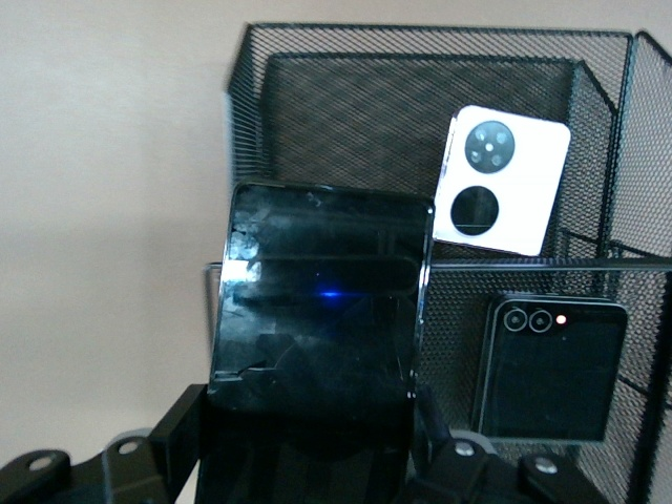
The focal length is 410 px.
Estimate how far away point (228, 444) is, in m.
0.136
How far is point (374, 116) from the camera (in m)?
0.322
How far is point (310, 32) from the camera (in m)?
0.311
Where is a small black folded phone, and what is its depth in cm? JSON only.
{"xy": [551, 368], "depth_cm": 21.6}
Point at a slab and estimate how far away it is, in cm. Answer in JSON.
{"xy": [320, 305], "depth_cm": 13.5}
